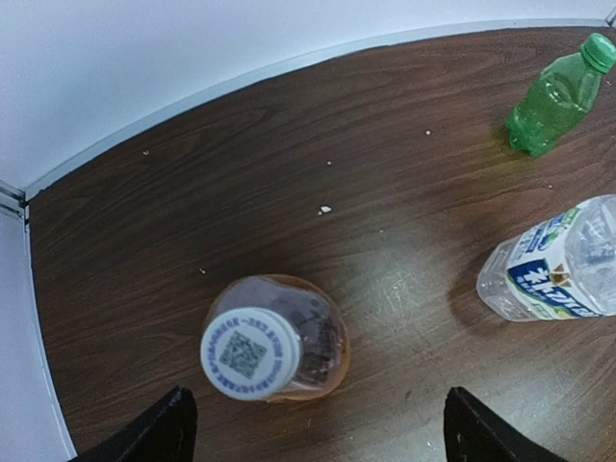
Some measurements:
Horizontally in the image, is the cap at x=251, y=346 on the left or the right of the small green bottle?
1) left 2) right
1
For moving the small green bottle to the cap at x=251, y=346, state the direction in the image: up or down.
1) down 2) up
1
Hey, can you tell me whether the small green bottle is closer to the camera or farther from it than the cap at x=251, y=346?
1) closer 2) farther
2
